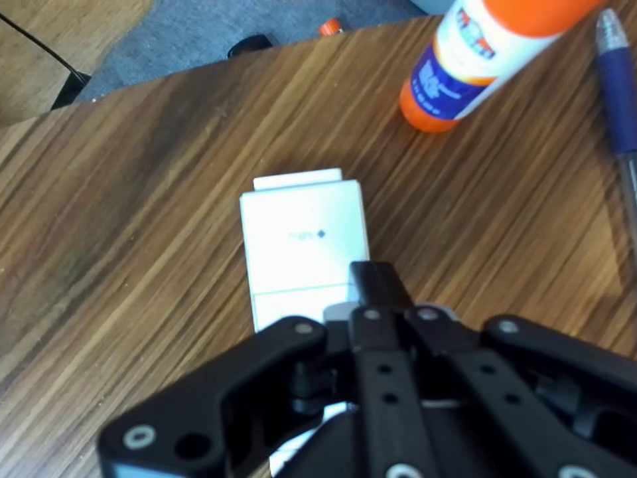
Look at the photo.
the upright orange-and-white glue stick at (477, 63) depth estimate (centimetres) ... 13.7
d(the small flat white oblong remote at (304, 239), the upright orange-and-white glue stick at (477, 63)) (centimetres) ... 8.2
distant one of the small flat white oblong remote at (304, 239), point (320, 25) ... point (320, 25)
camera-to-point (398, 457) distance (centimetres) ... 7.3
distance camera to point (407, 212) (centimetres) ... 19.6
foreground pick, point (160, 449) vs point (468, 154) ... point (160, 449)
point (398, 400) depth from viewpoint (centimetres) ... 8.9
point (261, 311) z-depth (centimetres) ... 18.0
